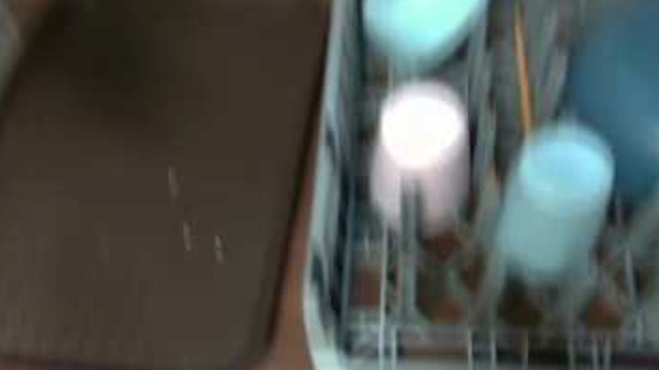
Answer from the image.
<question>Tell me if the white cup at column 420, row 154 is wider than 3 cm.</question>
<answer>yes</answer>
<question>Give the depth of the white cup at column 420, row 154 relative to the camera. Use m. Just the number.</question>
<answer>0.386</answer>
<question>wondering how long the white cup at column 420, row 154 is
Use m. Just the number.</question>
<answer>0.100</answer>
